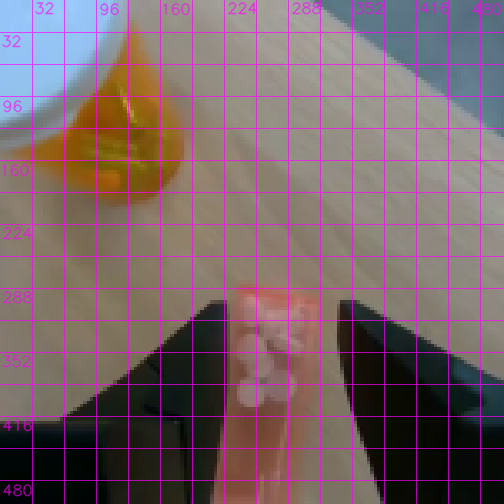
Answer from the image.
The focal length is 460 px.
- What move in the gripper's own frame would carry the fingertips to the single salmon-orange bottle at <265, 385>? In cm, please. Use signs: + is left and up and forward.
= (0.7, -2.0, 0.3)
